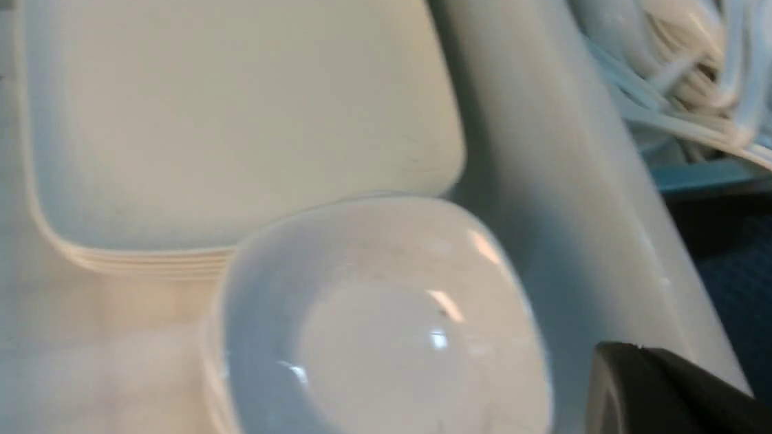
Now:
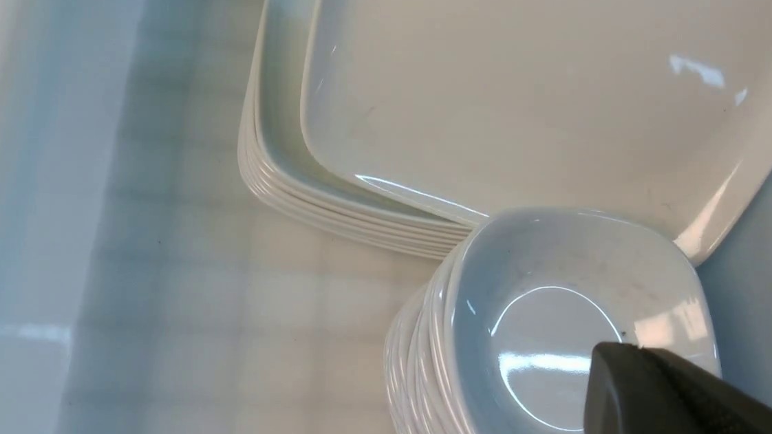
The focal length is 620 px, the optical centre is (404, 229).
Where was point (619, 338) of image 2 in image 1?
[440, 319]
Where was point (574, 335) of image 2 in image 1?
[387, 332]
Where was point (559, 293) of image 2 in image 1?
[362, 292]
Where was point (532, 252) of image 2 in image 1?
[313, 261]
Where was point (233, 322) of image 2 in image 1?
[107, 403]
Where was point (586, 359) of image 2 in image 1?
[405, 353]
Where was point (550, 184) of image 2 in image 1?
[374, 167]
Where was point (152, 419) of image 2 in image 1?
out of view
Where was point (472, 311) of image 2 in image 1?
[253, 346]
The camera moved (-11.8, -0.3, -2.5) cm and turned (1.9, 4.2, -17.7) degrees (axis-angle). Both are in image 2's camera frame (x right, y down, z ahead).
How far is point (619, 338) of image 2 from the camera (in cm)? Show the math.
In image 1: (440, 319)
Lens distortion: small
Corrected for the turn = (440, 319) rotated by (-1.9, -4.2, 17.7) degrees = (363, 340)
Parallax in x = 363 - 619 = -256 px
Pixels from centre = 363 - 404 = -41 px
Depth = (focal length * move right - pixels from centre * move ahead) / parallax = (620 * (-11.8) - (-41) * (-2.5)) / (-256) = (-7316 - 102.5) / (-256) = -7418.5 / (-256) = 29.0 cm
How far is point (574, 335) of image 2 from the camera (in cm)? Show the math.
In image 1: (387, 332)
Lens distortion: small
Corrected for the turn = (387, 332) rotated by (-1.9, -4.2, 17.7) degrees = (308, 336)
Parallax in x = 308 - 574 = -266 px
Pixels from centre = 308 - 404 = -96 px
Depth = (focal length * move right - pixels from centre * move ahead) / parallax = (620 * (-11.8) - (-96) * (-2.5)) / (-266) = (-7316 - 240) / (-266) = -7556 / (-266) = 28.4 cm
